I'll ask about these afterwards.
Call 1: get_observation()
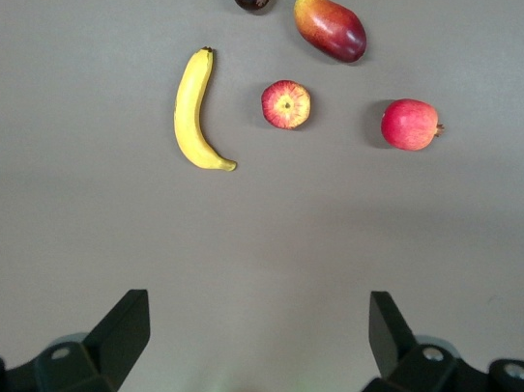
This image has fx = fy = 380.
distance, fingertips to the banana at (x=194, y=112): 450 mm.
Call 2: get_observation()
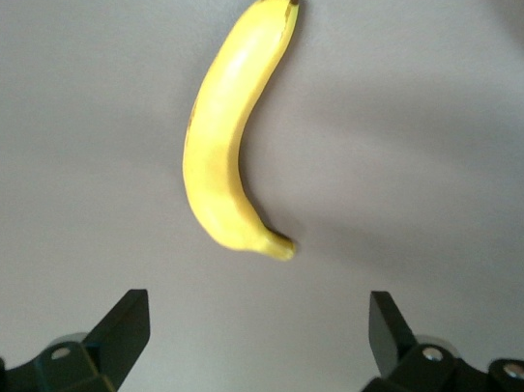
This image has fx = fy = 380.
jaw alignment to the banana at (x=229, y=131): Left: 25 mm / up: 79 mm.
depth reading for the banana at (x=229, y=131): 251 mm.
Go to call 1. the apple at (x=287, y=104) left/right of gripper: Right.
